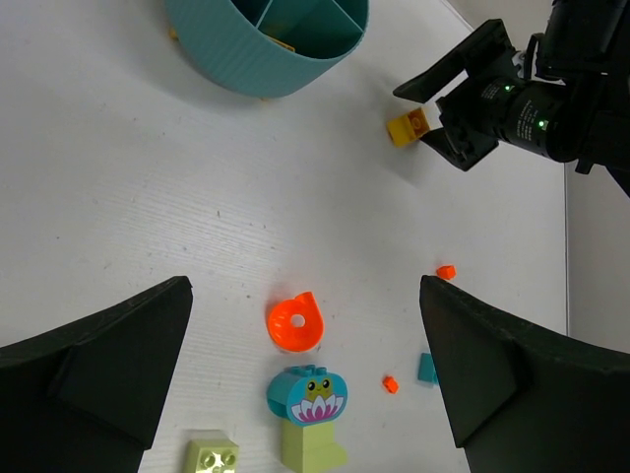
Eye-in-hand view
distance camera to pixel (501, 373) = 8cm
3D dist pixel (531, 128) to pixel (552, 250) = 48cm
pixel (552, 250) depth = 70cm
